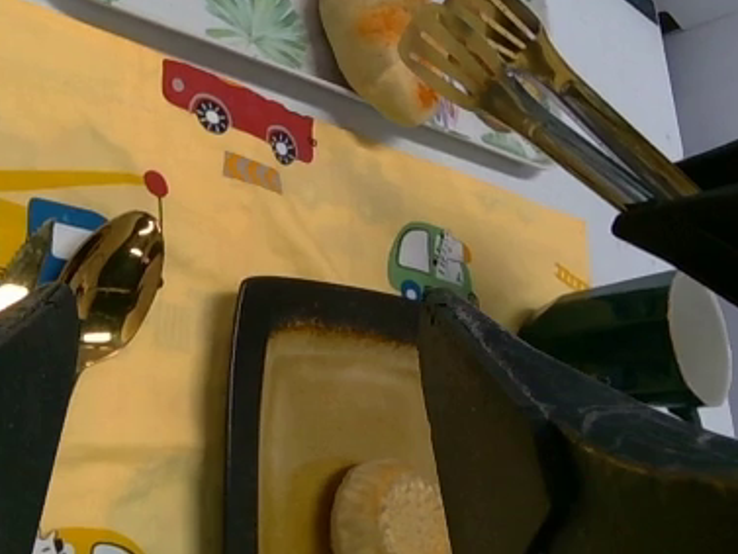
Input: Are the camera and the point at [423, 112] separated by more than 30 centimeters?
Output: yep
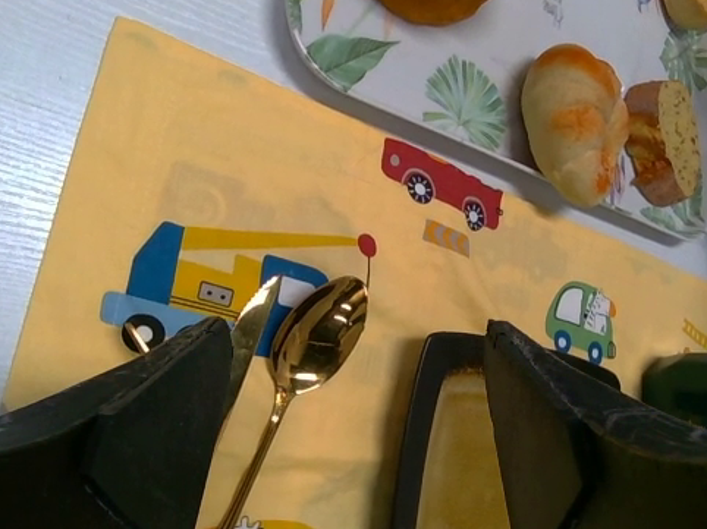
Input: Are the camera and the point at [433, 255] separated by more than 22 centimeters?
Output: yep
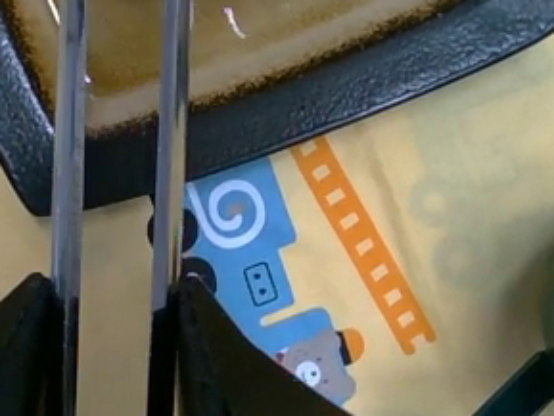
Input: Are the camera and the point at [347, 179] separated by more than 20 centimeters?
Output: yep
